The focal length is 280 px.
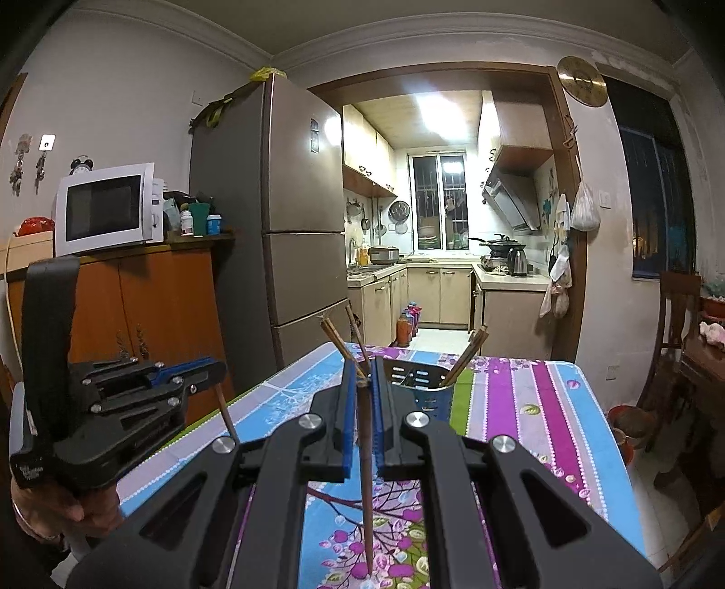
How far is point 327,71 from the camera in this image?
4.500ft

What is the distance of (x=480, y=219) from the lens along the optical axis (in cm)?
327.7

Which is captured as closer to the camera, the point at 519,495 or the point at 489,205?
the point at 519,495

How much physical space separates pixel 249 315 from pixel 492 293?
4.543 ft

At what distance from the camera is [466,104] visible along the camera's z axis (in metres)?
1.99

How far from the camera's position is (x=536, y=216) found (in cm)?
192.2

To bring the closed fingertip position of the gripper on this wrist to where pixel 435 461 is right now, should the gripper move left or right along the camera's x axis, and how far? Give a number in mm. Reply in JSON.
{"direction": "right", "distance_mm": 17}

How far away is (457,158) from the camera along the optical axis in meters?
3.24

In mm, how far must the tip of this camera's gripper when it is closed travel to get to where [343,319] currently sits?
1349

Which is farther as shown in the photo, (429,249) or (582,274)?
(429,249)

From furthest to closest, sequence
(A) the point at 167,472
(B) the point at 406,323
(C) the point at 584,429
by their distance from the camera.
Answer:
(B) the point at 406,323
(C) the point at 584,429
(A) the point at 167,472

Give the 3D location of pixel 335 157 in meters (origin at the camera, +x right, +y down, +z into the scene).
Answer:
(-0.150, -0.737, 1.301)

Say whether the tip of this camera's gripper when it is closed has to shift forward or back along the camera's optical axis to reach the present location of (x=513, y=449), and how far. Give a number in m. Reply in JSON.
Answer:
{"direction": "back", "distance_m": 0.066}

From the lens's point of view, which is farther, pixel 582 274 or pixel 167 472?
pixel 582 274

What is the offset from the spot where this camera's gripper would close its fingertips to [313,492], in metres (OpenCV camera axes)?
(-0.073, 0.235, 0.189)

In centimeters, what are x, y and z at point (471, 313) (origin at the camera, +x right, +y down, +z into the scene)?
(118.1, 15.0, 291.5)

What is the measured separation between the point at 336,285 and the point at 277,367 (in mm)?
521

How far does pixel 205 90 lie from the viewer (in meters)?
1.06

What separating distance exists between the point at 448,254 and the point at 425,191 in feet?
2.99

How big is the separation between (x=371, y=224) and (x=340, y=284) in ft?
7.61

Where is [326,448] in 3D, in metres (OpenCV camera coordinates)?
(-0.011, 0.043, 0.073)

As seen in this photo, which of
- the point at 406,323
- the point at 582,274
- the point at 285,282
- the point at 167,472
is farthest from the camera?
the point at 406,323

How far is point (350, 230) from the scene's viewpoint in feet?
9.87

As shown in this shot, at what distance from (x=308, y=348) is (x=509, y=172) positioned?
2.09 meters

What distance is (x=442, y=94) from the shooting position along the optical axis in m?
1.84

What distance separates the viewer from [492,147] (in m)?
1.76

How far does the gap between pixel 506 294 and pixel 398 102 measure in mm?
1904
